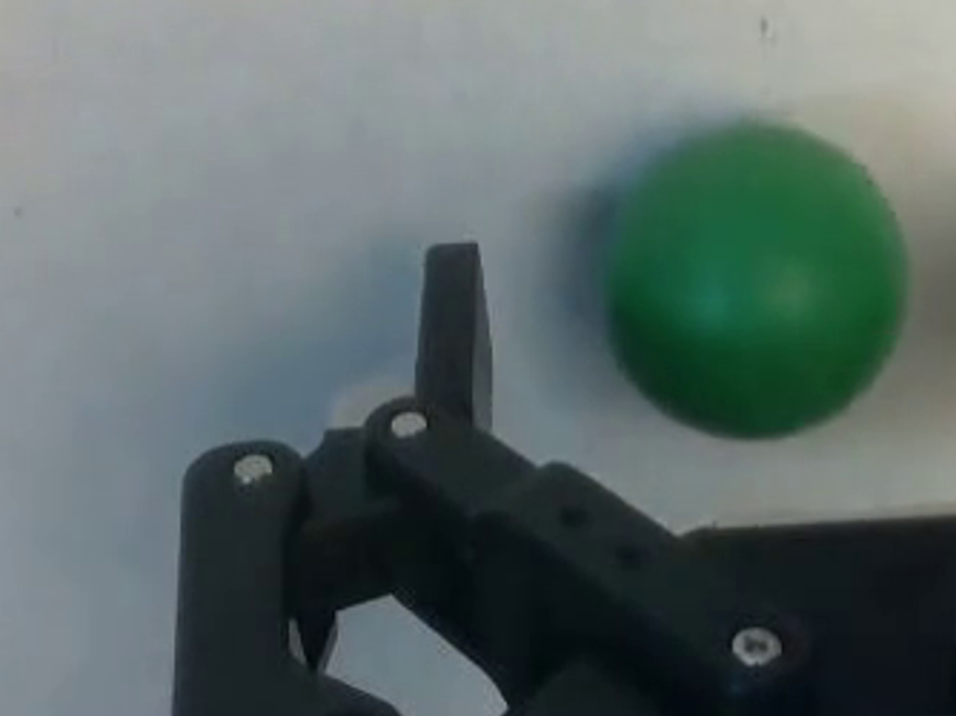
How wide must the gripper open to fit around the ball at pixel (757, 282) in cm? roughly 4 centimeters
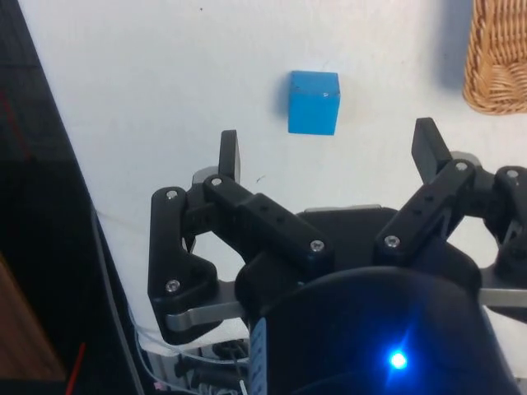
How wide must the gripper open to fit around the blue cube at pixel (313, 102) in cm? roughly 5 centimeters
